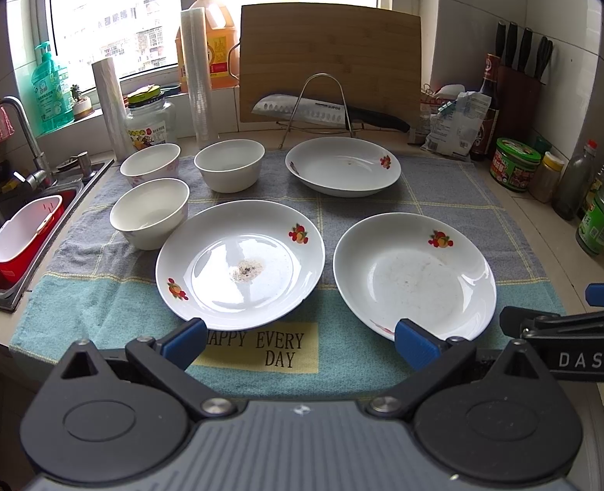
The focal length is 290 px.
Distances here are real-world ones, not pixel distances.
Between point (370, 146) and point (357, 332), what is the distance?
0.348 m

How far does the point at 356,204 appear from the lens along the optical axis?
40.6 centimetres

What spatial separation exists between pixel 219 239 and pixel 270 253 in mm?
68

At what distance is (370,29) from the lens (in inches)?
16.84

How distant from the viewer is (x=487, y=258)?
32.7cm

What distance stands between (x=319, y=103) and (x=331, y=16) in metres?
0.188

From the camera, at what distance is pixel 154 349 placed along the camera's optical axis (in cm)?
9.2

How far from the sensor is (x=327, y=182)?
439 millimetres

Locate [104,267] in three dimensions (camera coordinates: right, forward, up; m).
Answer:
(-0.260, 0.313, -0.028)

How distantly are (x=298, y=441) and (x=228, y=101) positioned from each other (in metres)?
0.645

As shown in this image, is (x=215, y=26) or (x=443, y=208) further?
(x=215, y=26)

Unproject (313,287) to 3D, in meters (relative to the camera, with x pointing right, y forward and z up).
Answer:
(0.010, 0.262, -0.038)

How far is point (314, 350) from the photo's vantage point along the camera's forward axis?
24.8 centimetres

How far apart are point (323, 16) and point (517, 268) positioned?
542 millimetres

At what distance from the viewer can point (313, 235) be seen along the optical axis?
31.7cm

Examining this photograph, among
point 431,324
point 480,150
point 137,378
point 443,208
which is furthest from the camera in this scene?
point 480,150

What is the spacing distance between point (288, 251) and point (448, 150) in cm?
42.6

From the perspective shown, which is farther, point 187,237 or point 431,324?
point 187,237

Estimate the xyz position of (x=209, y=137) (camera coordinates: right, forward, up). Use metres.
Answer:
(-0.190, 0.544, 0.222)

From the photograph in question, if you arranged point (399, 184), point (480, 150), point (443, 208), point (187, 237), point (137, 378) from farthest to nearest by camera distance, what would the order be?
point (480, 150) > point (399, 184) > point (443, 208) > point (187, 237) > point (137, 378)

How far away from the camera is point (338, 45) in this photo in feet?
1.461

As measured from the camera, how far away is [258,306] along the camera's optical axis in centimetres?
27.7

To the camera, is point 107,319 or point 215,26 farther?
point 215,26
